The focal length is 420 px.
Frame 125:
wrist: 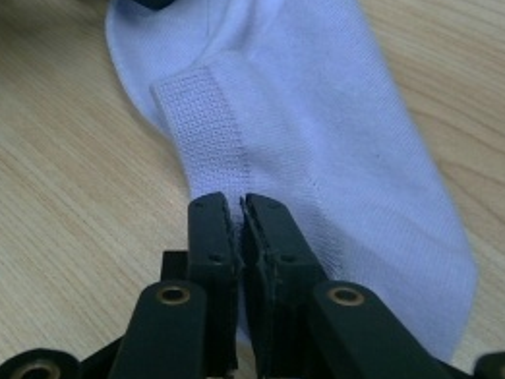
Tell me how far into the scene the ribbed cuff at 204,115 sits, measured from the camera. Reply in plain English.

The ribbed cuff at 204,115 sits about 0.095 m away.

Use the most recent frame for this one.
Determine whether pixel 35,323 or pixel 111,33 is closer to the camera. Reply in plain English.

Closer: pixel 35,323

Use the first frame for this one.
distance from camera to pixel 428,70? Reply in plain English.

0.135 m, roughly.

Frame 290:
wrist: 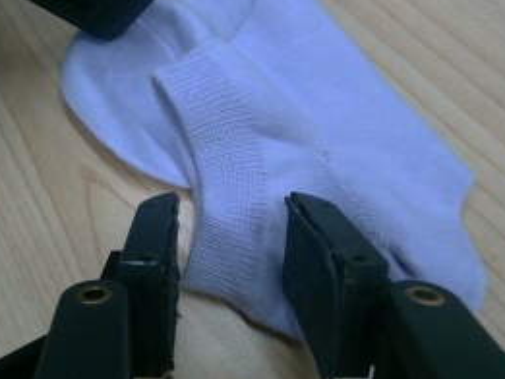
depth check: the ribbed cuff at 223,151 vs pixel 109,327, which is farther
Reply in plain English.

the ribbed cuff at 223,151

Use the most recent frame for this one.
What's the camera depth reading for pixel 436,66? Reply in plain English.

Depth: 0.150 m.

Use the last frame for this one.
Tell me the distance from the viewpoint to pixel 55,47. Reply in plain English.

Roughly 0.143 m from the viewpoint.

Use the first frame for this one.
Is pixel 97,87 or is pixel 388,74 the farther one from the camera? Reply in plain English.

Pixel 97,87 is further away.

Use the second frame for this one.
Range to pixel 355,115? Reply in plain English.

That's 0.126 m.

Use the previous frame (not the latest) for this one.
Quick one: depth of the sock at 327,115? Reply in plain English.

About 0.102 m from the camera.

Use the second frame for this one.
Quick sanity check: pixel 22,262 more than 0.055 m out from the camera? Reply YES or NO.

YES

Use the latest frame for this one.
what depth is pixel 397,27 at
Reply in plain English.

I'd say 0.157 m.

